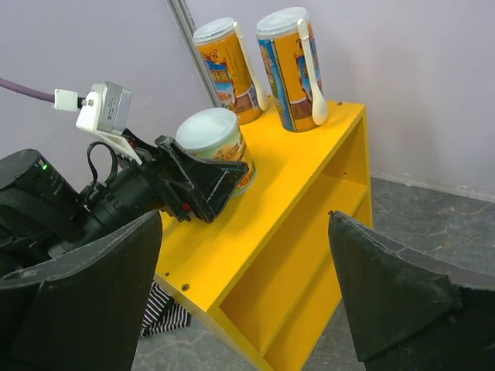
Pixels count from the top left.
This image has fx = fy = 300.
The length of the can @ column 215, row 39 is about 15.1 centimetres.
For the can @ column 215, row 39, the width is 5.4 centimetres.
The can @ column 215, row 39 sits 39.7 centimetres from the camera.
